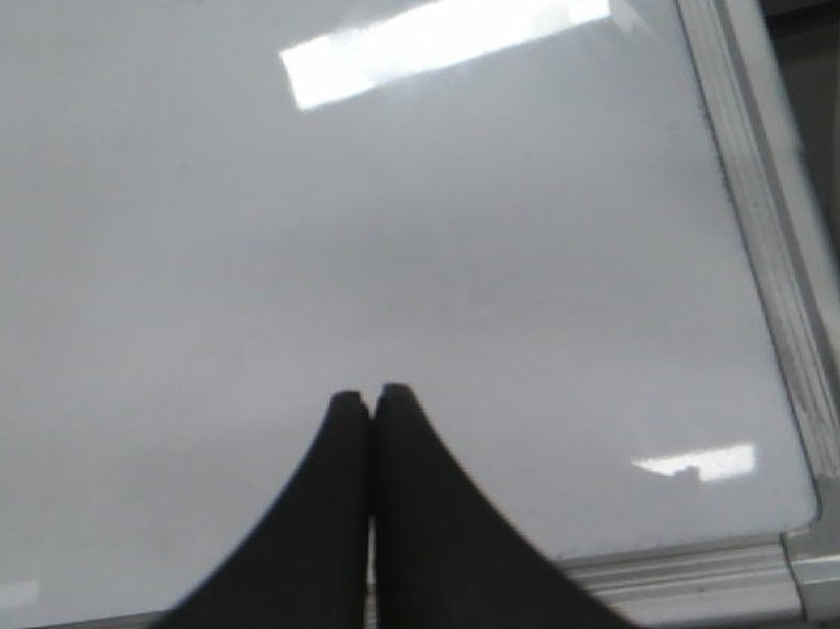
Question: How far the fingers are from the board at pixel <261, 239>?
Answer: 12.9 centimeters.

